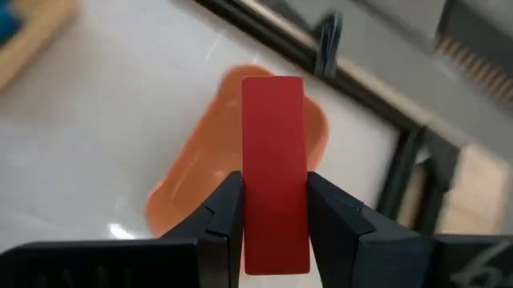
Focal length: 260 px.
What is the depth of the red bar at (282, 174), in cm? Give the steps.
Real span ≈ 2.2 cm
Opposite edges: (243, 176), (306, 174)
Apparent span = √((306 - 243)² + (176 - 174)²) = 63 px
Distance from the camera = focal length · real span / apparent span = 260 · 2.2 / 63 = 9.1 cm
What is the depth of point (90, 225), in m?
0.222
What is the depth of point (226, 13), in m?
0.279
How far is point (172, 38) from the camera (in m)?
0.267
